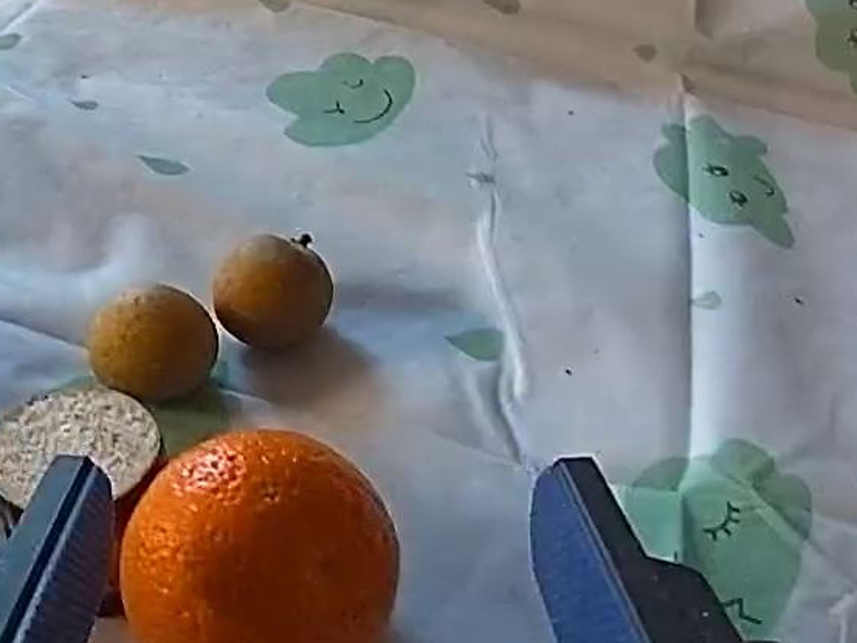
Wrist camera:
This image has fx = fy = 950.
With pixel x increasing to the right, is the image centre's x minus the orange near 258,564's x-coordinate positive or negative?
positive

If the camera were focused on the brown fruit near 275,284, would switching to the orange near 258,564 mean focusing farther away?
no

